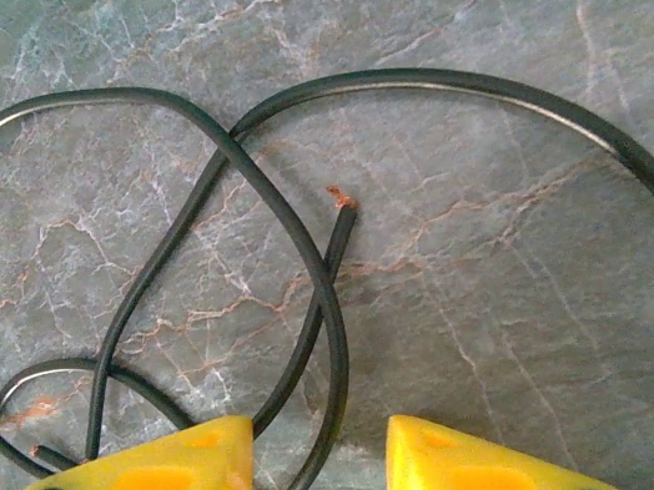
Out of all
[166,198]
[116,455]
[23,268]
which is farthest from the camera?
[23,268]

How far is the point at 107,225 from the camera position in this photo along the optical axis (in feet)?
0.386

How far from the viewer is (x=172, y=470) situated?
70 millimetres

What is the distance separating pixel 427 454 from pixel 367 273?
0.109 ft

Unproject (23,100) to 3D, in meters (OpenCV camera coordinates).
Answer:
(-0.079, -0.038, 0.125)

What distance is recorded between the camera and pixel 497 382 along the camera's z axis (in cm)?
8.5

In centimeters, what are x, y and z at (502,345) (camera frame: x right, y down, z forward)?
(3.0, 1.7, 8.4)

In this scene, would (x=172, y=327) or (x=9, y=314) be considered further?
(x=9, y=314)

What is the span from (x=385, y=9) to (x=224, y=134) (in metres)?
0.038

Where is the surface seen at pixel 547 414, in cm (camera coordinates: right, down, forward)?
(3.7, 2.9, 8.2)

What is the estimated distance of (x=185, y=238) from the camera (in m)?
0.109

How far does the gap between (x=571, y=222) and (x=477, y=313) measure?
0.021m

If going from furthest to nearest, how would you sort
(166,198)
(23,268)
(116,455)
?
(23,268) → (166,198) → (116,455)

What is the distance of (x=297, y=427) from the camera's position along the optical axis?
0.335 ft

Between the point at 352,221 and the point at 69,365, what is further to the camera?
the point at 69,365

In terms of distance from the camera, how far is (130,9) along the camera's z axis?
107 mm

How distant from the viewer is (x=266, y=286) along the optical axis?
101 mm

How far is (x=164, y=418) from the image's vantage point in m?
0.118

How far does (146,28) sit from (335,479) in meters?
0.105

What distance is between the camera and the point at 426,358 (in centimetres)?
8.9

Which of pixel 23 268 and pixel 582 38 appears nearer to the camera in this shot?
pixel 582 38

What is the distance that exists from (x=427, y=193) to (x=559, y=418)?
0.044m
